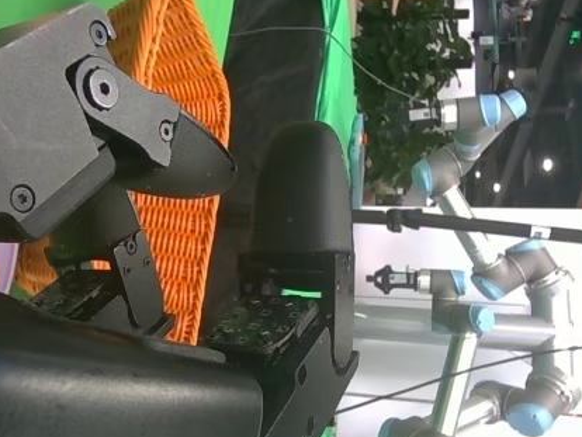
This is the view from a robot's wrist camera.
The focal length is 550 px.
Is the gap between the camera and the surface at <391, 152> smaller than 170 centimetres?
No.
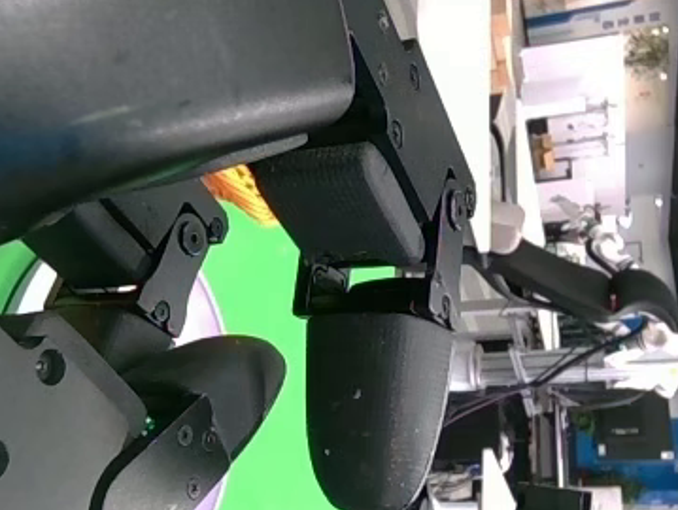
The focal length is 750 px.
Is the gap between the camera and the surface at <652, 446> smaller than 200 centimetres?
No.
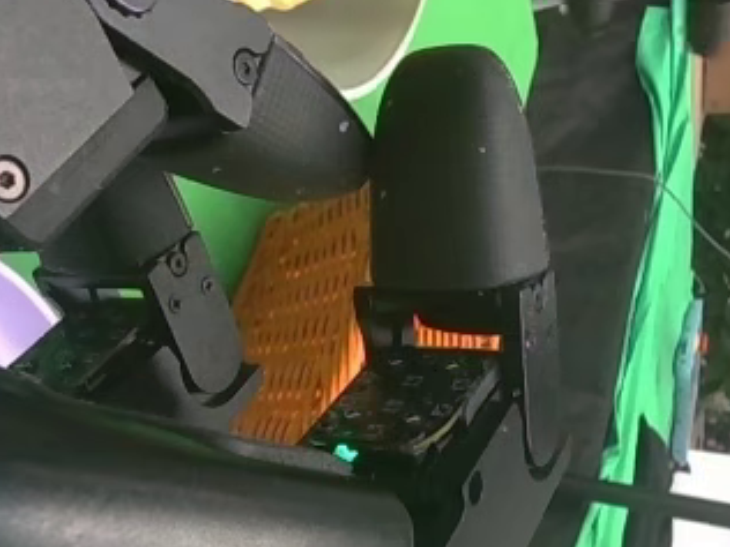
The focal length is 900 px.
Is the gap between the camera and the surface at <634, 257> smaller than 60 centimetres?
No.
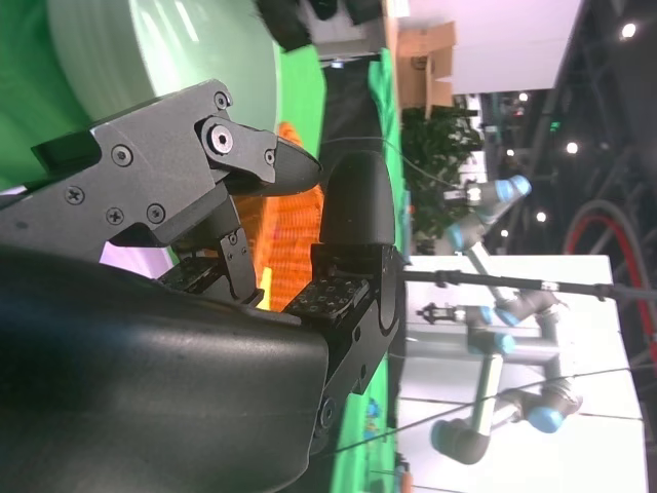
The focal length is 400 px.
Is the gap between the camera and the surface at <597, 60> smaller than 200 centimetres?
No.
